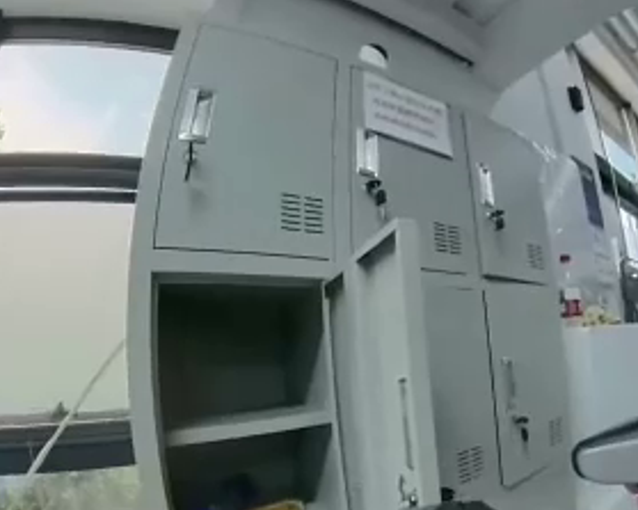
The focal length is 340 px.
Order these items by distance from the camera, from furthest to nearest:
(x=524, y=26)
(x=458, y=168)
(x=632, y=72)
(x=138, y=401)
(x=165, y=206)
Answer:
(x=632, y=72) → (x=524, y=26) → (x=458, y=168) → (x=165, y=206) → (x=138, y=401)

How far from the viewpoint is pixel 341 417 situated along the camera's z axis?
50.7 centimetres

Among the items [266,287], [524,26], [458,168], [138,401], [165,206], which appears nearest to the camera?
[138,401]

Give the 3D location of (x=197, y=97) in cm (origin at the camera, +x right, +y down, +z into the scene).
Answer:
(-20.2, -25.2, 58.4)

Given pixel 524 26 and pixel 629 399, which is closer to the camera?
pixel 629 399

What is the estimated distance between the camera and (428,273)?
62.7 cm

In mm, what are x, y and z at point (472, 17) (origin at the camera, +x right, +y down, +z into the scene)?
(681, -1302, 1612)

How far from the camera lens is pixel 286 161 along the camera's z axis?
601 mm

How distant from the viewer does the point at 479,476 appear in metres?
0.52

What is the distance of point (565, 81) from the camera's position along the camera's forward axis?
2207 mm

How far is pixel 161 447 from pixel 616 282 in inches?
97.71

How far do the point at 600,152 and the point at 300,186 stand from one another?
11.592ft

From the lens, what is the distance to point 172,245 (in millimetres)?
504

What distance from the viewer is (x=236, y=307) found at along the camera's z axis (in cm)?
88.3

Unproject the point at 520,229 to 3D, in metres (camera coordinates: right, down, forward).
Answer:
(0.480, -0.081, 0.761)

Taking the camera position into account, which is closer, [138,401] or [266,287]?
[138,401]

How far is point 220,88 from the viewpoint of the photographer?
60.3cm

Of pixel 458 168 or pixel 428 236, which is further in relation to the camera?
pixel 458 168

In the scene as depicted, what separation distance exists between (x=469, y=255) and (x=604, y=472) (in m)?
0.59

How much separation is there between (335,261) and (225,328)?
0.42 m

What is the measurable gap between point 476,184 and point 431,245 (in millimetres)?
226

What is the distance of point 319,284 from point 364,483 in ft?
1.06

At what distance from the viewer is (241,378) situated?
0.84 metres
